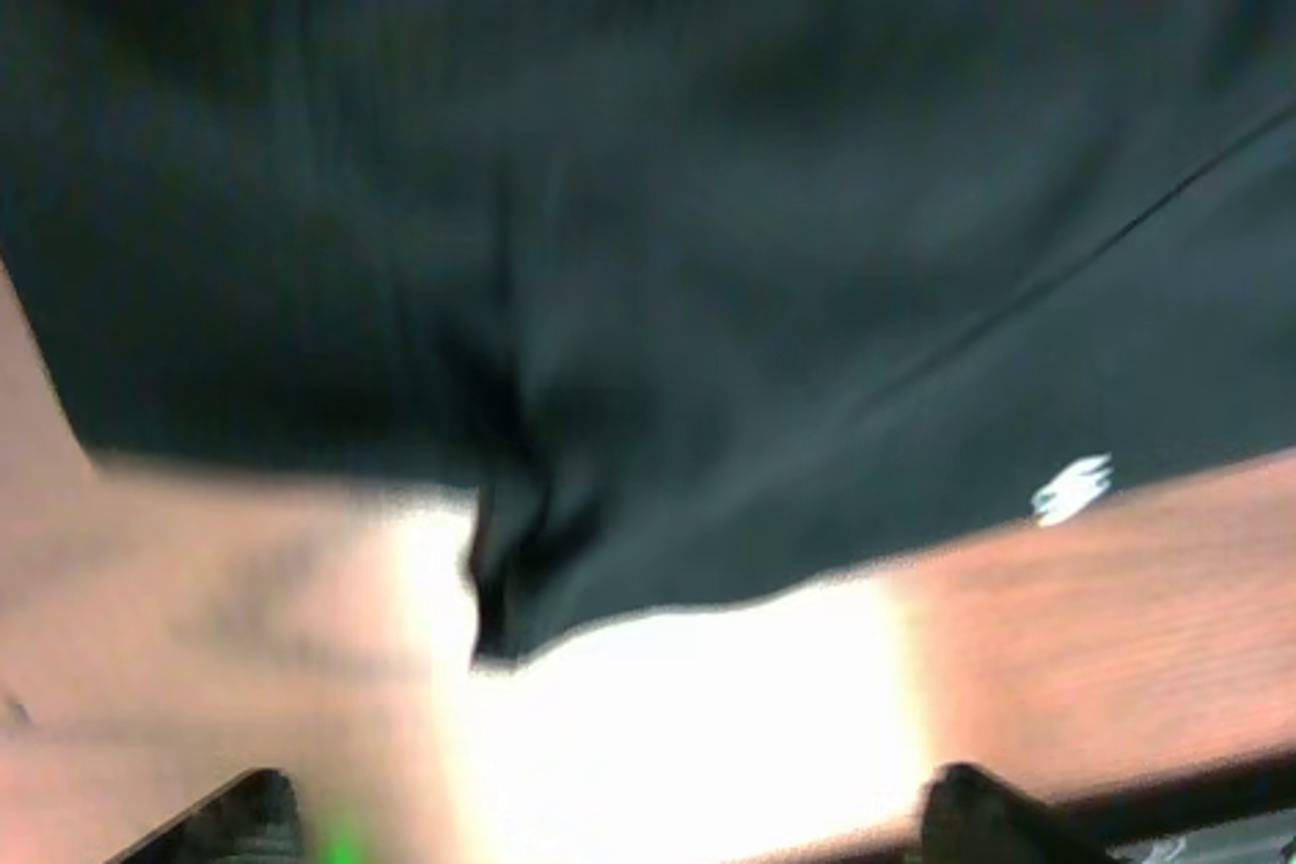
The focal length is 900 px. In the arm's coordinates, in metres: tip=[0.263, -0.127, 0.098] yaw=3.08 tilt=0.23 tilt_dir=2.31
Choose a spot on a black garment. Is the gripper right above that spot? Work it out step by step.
Black garment: at (727, 273)
Spot straight below the gripper: (527, 375)
Error right in the picture ≈ 0.041 m
Error up in the picture ≈ 0.017 m
Picture right, in the arm's axes = (cos(yaw), sin(yaw)) = (cos(3.08), sin(3.08)) = (-0.998, 0.062)
Picture up, in the arm's axes = (-sin(yaw), cos(yaw)) = (-0.062, -0.998)
Move = error right · picture right + error up · picture up = 0.041 · (-0.998, 0.062) + 0.017 · (-0.062, -0.998) = (-0.042, -0.014) m
New position = tip + move = (0.263, -0.127) + (-0.042, -0.014) = (0.221, -0.141) m
Length of the move = √((-0.042)² + (-0.014)²) = 0.044 m
Lined up (within 0.02 m)? 0.044 ≥ 0.02, so no
